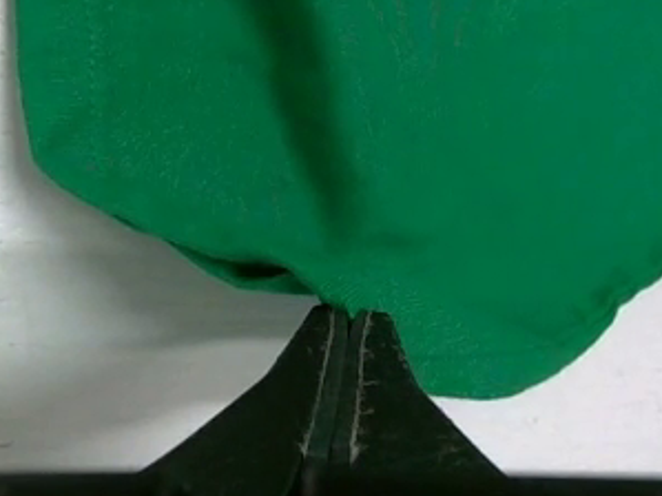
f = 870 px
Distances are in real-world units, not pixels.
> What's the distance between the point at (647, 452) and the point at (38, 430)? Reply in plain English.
That's roughly 25.3 centimetres.
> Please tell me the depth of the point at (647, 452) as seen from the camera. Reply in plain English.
34.8 centimetres or so.
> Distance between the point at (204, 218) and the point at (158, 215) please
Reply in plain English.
approx 1.2 centimetres
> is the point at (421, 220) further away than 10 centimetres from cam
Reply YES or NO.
YES
